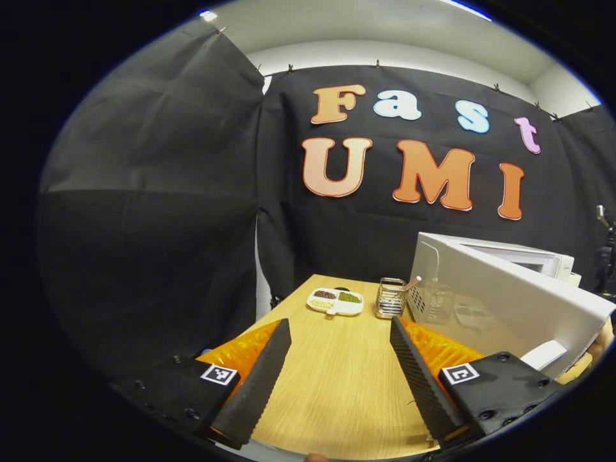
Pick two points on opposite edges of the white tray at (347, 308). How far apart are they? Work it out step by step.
Actual size ≈ 15.8 cm
Edge pixels: (307, 299), (363, 305)
Size in pixels = √((363 - 307)² + (305 - 299)²) = 56 px
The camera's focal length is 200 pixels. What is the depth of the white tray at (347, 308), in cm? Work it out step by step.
Distance = focal length · actual size / size in pixels = 200 · 15.8 / 56 = 56.4 cm
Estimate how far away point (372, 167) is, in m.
0.853
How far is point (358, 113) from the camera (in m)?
0.862
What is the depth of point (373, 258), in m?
0.908
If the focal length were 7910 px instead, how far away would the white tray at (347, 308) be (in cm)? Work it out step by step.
Distance = focal length · actual size / size in pixels = 7910 · 15.8 / 56 = 2231.8 cm
